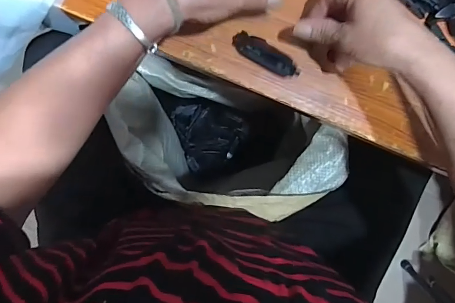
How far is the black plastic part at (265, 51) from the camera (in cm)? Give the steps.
Endpoints: (233, 36), (298, 73)
Actual size ≈ 8.2 cm
Size in the image = √((298 − 233)² + (73 − 36)²) = 75 px
Focal length ≈ 350 px
Depth = focal length × actual size / size in the image = 350 × 8.2 / 75 = 38.3 cm
